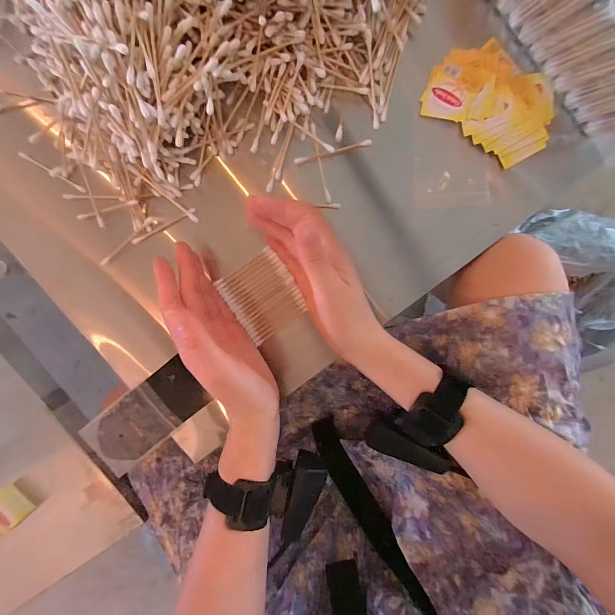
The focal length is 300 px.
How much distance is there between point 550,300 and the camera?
247mm

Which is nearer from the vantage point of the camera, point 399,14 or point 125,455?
point 399,14

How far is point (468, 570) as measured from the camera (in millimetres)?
273

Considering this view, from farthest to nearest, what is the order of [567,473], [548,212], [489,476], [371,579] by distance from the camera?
[548,212]
[371,579]
[489,476]
[567,473]

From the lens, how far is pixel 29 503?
35.5 centimetres

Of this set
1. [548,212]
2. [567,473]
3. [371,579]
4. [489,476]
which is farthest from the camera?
[548,212]

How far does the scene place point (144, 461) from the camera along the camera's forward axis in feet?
1.15

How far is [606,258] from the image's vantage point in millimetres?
637

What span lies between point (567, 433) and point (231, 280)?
1.061ft

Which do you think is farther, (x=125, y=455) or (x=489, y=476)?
(x=125, y=455)

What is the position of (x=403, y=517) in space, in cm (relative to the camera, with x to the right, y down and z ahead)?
(10.6, 23.1, 32.8)

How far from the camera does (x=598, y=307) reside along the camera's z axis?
691mm

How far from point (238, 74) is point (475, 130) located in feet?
0.68

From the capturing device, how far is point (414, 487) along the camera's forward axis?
32.7 cm

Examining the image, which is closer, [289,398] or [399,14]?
[399,14]

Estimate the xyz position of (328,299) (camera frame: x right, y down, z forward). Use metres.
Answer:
(0.015, -0.005, 0.211)

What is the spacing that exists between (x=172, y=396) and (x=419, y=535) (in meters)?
0.30

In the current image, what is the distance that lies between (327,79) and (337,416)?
14.42 inches

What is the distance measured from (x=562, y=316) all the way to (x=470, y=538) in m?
0.22

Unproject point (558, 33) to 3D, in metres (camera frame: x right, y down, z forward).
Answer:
(0.197, -0.215, 0.235)

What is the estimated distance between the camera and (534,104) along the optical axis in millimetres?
261

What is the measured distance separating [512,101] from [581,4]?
6.1cm

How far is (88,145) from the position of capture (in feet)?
0.81
